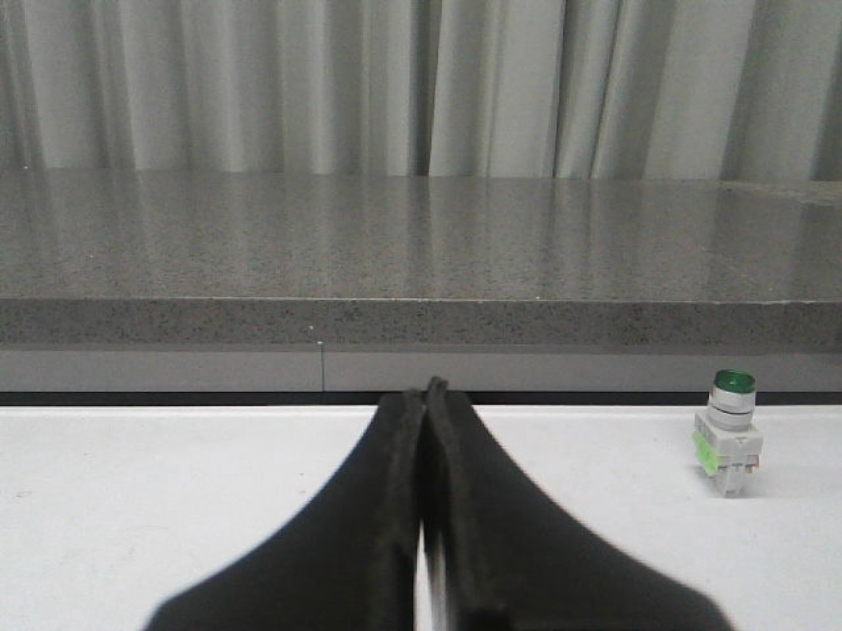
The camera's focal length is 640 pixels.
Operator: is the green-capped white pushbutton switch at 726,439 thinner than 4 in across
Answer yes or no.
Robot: yes
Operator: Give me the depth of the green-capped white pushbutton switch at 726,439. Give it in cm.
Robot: 41.6 cm
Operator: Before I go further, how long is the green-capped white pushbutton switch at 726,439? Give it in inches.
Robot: 3.2 in
